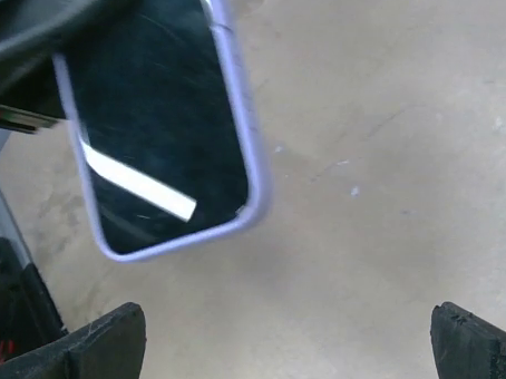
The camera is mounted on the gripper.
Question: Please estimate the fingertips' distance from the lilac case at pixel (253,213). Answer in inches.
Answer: Distance is 1.4 inches.

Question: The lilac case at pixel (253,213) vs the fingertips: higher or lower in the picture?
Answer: The lilac case at pixel (253,213) is higher in the picture.

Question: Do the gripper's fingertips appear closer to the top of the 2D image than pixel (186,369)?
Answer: Yes.

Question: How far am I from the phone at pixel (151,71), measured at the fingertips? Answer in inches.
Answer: Roughly 4.0 inches.

